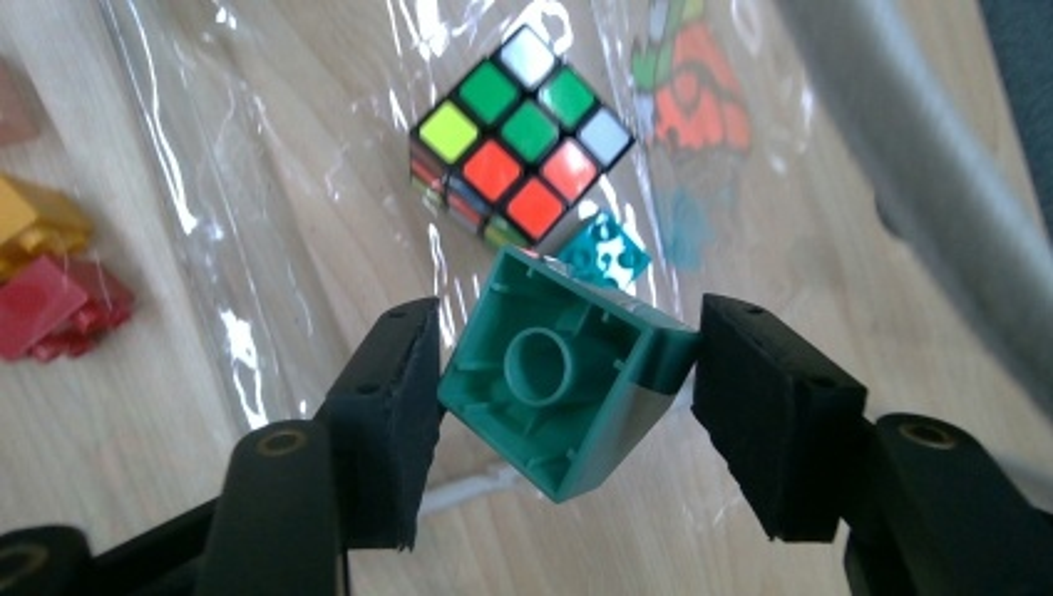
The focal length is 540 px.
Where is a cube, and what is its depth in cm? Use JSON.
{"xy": [520, 137], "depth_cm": 17.8}
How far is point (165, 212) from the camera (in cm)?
20.4
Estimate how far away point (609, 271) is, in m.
0.23
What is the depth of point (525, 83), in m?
0.18
